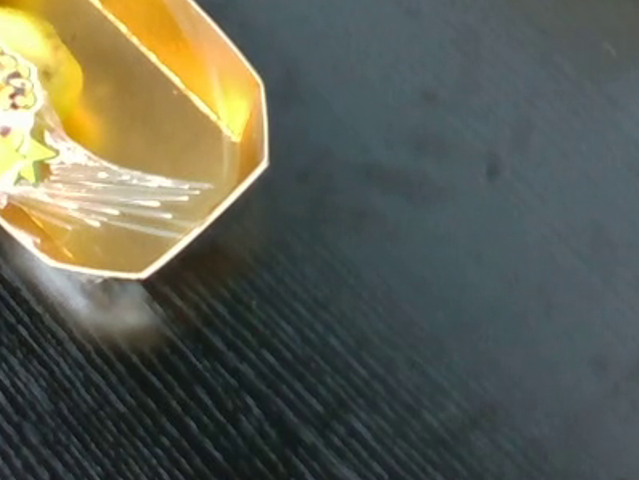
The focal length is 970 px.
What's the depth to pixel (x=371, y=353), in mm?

353

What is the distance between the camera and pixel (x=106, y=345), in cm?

34.2

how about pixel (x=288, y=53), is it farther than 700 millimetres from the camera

no

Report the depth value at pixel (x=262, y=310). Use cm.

35.3

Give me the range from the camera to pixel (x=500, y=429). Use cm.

35.0

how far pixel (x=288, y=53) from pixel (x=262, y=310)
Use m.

0.107

